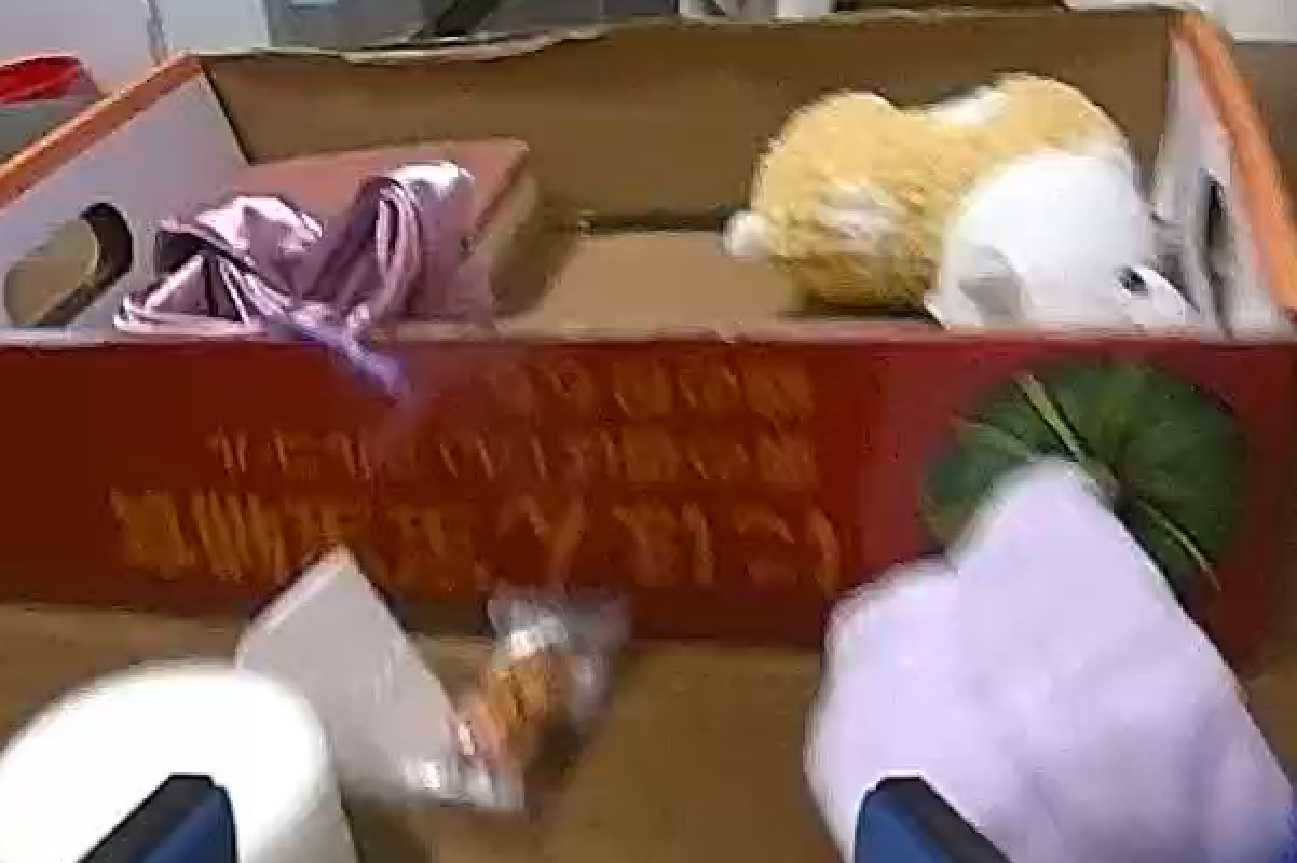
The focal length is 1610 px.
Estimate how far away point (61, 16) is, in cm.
297.4
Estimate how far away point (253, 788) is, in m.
0.244
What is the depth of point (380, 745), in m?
0.281
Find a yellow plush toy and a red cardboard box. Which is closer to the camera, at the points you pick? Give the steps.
Yellow plush toy: at (862, 184), depth ~ 40.8 cm
Red cardboard box: at (670, 436), depth ~ 28.6 cm
Depths: 28.6 < 40.8
Closer: red cardboard box
